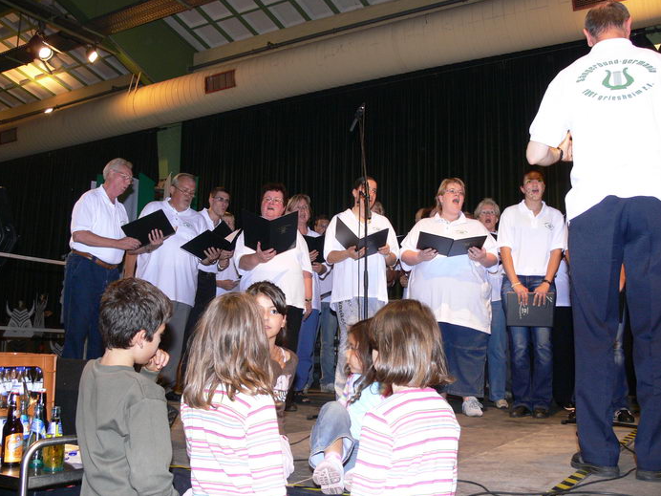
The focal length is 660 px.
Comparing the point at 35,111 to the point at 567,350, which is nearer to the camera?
the point at 567,350

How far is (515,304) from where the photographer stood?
12.7 ft

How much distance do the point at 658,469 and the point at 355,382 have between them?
0.98 m

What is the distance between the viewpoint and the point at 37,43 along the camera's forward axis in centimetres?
824

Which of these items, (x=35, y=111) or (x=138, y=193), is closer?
(x=138, y=193)

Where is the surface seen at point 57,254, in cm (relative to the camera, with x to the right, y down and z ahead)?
(-495, 12, 1199)

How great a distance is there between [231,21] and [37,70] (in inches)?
154

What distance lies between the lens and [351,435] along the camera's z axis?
7.39 feet

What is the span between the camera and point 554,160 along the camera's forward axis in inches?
92.6

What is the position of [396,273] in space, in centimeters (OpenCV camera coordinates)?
(54, 21, 536)

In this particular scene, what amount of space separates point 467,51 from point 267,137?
3.49 metres

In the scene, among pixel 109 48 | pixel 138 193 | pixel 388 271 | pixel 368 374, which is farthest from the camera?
pixel 109 48

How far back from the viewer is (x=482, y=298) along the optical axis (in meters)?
4.04

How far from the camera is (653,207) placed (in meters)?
2.11

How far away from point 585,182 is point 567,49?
5486mm

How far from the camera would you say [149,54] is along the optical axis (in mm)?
9301

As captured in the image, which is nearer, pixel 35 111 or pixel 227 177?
pixel 227 177

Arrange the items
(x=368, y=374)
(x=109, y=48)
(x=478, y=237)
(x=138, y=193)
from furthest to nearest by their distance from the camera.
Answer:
(x=109, y=48)
(x=138, y=193)
(x=478, y=237)
(x=368, y=374)

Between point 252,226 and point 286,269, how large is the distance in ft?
1.21

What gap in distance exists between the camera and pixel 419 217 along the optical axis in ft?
17.6

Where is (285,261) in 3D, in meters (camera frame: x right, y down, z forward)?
(-0.27, 0.08, 4.00)

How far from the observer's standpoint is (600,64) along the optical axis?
224 centimetres

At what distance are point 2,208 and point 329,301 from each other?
2.66 m
